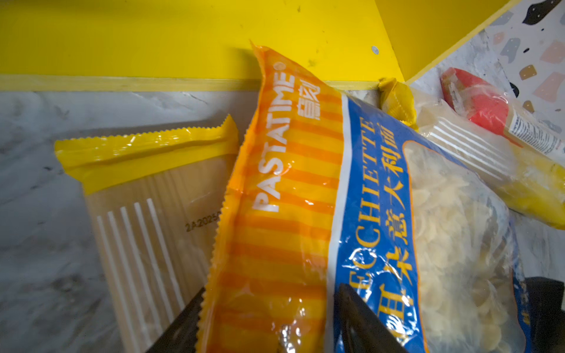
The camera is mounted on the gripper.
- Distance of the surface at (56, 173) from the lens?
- 10.3cm.
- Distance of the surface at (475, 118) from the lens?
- 22.2cm.
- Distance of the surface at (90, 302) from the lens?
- 9.7cm.
